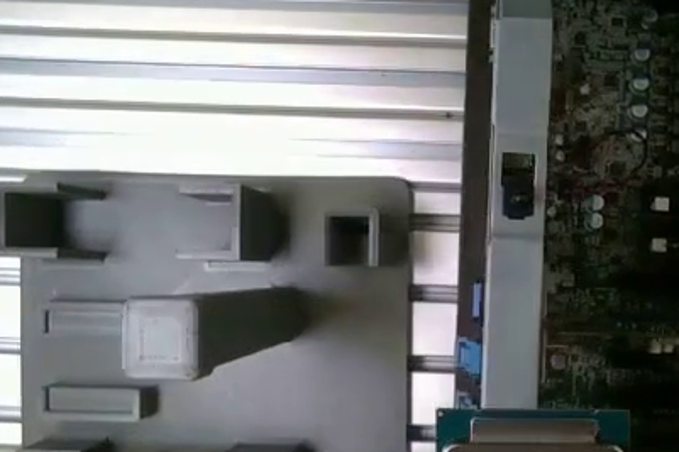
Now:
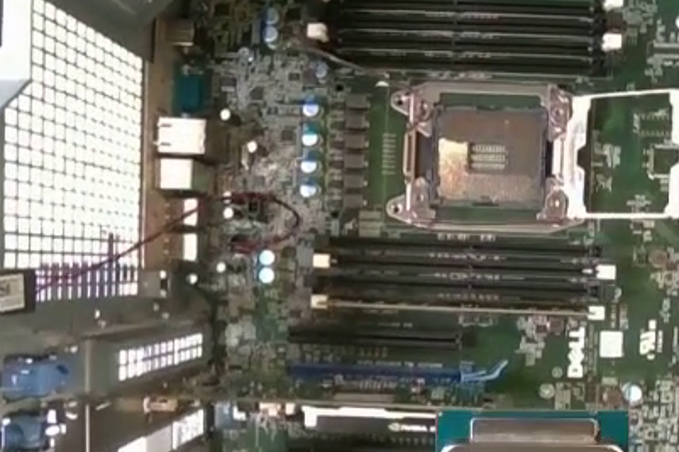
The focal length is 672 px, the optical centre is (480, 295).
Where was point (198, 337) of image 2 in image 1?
hidden
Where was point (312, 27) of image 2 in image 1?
out of view
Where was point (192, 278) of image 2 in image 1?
hidden
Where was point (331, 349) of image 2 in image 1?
[650, 296]
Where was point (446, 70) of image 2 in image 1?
out of view
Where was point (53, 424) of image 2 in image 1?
hidden
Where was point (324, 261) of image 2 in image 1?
[663, 205]
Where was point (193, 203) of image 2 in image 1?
hidden
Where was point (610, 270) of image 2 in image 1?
out of view
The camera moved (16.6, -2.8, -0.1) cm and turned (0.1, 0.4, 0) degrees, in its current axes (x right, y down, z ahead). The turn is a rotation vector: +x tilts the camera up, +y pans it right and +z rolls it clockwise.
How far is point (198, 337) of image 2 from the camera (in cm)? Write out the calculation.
In image 1: hidden, so can't triangulate
Estimated depth ~ 33.9 cm
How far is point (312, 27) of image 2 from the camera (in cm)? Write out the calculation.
In image 1: out of view, so can't triangulate
Estimated depth ~ 32.9 cm
